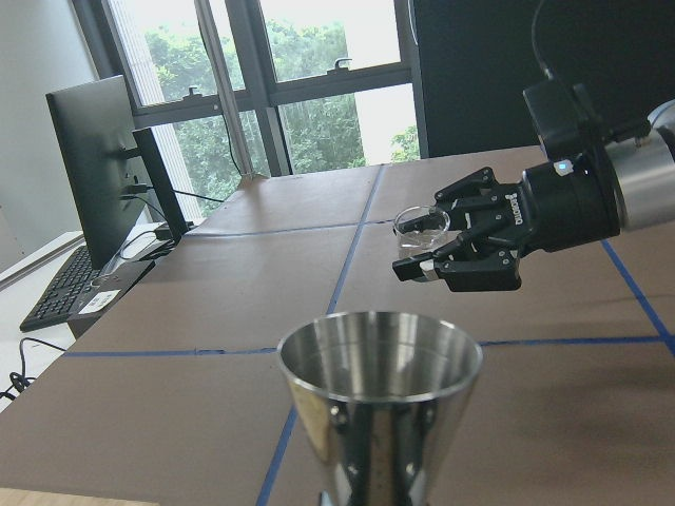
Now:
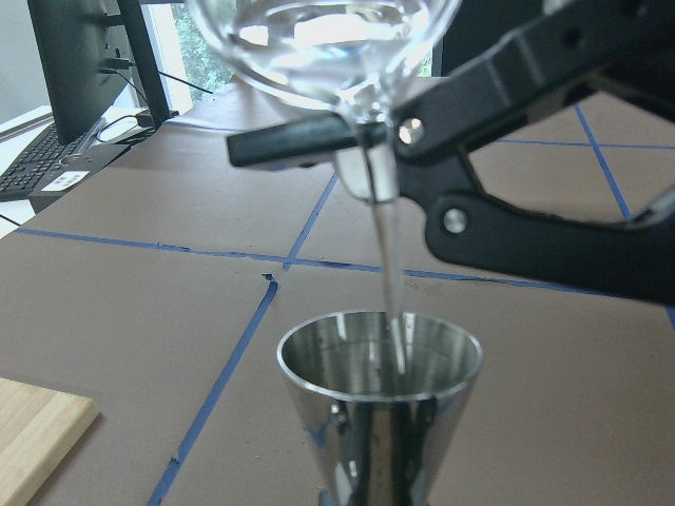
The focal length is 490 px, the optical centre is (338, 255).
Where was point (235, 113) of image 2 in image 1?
[246, 218]
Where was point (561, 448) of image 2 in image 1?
[594, 492]
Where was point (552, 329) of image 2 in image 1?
[567, 381]
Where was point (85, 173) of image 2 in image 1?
[116, 292]
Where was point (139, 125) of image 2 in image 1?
[158, 239]
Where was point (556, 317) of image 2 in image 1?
[569, 370]
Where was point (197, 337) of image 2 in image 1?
[244, 433]
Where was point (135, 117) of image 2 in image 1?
[153, 232]
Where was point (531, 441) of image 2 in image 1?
[564, 489]
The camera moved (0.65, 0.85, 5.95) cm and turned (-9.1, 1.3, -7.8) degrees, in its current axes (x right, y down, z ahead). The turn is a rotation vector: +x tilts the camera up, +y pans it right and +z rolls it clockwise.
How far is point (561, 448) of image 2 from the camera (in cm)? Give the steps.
Same point in image 1: (594, 492)
Lens distortion: small
With the camera's turn undone = (594, 492) rotated by (9.1, -1.3, 7.8) degrees = (537, 429)
Shift in x = 537 − 561 = -24 px
Pixels from centre = 537 − 338 = 199 px
Depth = (focal length × move right − pixels from centre × move ahead) ÷ shift = (490 × 0.65 − 199 × 5.95) ÷ (-24) = (318.5 − 1184.05) ÷ (-24) = -865.55 ÷ (-24) = 36.1 cm
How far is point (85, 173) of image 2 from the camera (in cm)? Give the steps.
Same point in image 1: (116, 292)
Lens distortion: small
With the camera's turn undone = (116, 292) rotated by (9.1, -1.3, 7.8) degrees = (104, 182)
Shift in x = 104 − 85 = 19 px
Pixels from centre = 104 − 338 = -234 px
Depth = (focal length × move right − pixels from centre × move ahead) ÷ shift = (490 × 0.65 − (-234) × 5.95) ÷ 19 = (318.5 − (-1392.3)) ÷ 19 = 1710.8 ÷ 19 = 90.0 cm
